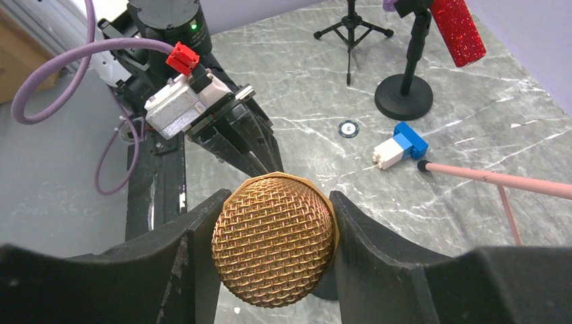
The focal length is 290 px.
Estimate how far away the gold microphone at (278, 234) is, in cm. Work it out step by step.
Real span ≈ 4.8 cm
Edges: (228, 288), (320, 191)
Apparent span = √((320 - 228)² + (288 - 191)²) = 134 px
Depth = focal length · real span / apparent span = 290 · 4.8 / 134 = 10.4 cm
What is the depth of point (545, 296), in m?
0.030
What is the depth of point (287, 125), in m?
0.600
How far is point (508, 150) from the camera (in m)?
0.497
